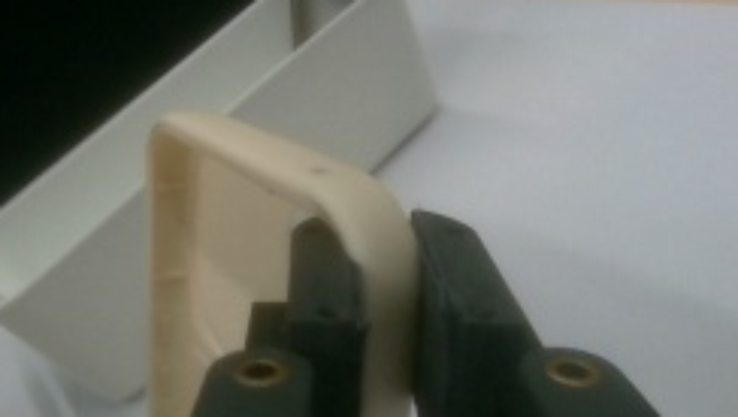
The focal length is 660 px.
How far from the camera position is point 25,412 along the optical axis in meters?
0.363

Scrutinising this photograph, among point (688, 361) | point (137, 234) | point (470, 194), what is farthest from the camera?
point (470, 194)

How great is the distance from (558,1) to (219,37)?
224 mm

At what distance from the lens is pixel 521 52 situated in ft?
1.380

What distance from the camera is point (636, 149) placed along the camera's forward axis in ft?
1.064

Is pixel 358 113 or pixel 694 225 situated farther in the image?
pixel 358 113

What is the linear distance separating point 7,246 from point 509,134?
28.4cm

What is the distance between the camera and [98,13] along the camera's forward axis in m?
0.947

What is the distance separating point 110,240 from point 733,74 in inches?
12.22

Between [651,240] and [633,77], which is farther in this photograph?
[633,77]

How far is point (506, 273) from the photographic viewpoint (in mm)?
301

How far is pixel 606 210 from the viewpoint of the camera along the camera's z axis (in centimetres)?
30.5

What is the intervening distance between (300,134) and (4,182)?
75.3 centimetres

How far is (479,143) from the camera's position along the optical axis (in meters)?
0.375

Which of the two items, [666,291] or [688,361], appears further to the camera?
[666,291]

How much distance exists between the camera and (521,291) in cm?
29.0

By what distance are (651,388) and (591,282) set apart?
5.3 cm

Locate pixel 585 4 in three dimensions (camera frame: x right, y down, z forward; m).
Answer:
(0.137, -0.130, 0.433)

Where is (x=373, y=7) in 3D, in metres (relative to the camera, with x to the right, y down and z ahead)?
(0.002, -0.106, 0.349)

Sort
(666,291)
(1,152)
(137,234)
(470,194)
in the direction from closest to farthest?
1. (666,291)
2. (137,234)
3. (470,194)
4. (1,152)

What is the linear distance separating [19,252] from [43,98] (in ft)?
2.180

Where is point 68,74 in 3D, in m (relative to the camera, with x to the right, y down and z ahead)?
(-0.444, -0.199, 0.940)

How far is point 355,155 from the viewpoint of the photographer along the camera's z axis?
1.224 feet
